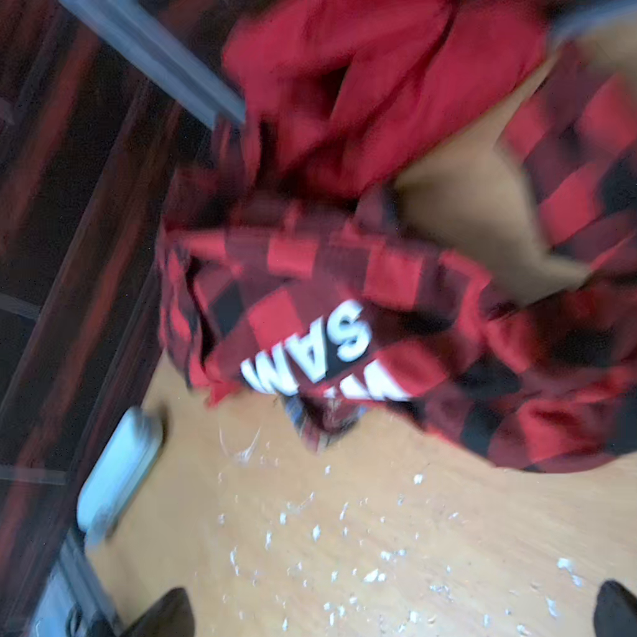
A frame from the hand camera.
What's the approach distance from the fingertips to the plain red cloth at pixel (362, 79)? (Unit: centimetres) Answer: Ignoring sideways offset, the plain red cloth at pixel (362, 79) is ahead of the fingertips along the approach axis by 36.5 centimetres.
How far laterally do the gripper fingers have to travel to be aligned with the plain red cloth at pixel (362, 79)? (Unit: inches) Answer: The off-center distance of the plain red cloth at pixel (362, 79) from the gripper centerline is 0.5 inches to the left.
